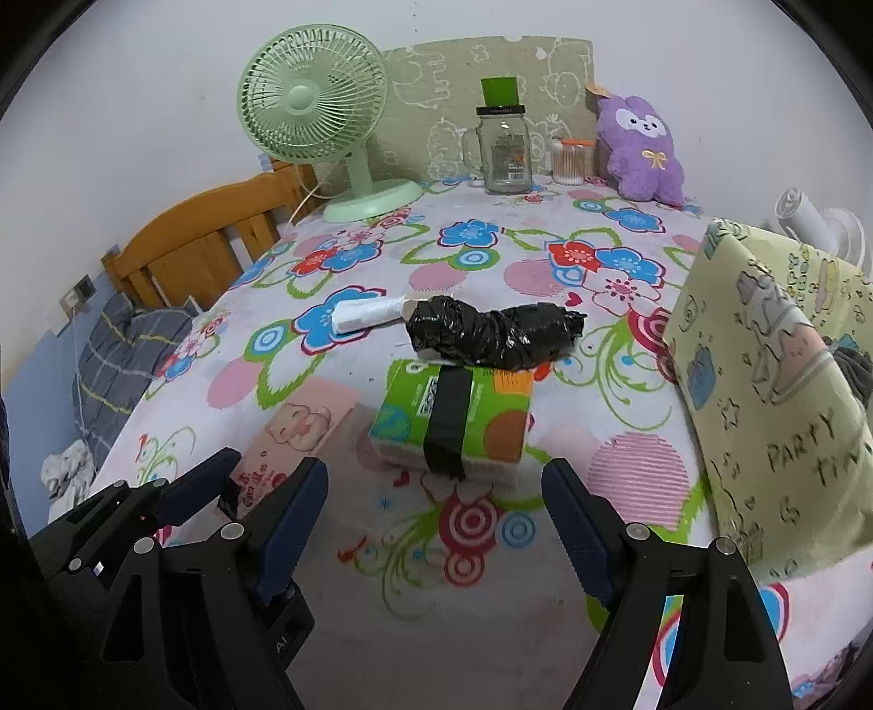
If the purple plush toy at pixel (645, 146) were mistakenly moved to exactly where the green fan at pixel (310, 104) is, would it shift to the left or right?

left

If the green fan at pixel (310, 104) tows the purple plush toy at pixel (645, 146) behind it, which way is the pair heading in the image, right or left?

left

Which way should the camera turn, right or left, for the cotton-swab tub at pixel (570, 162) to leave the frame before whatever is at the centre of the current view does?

left

